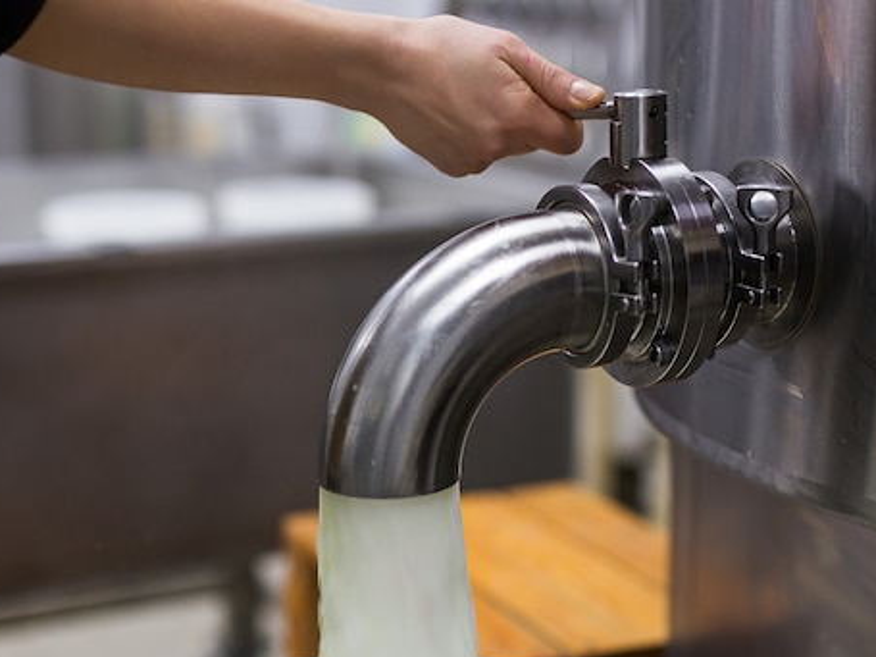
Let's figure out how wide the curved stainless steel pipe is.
approx. 0.06 meters
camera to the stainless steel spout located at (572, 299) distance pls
approx. 1.15 meters
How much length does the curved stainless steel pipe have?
approx. 0.16 meters
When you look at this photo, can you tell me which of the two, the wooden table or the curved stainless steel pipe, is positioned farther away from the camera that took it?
the wooden table
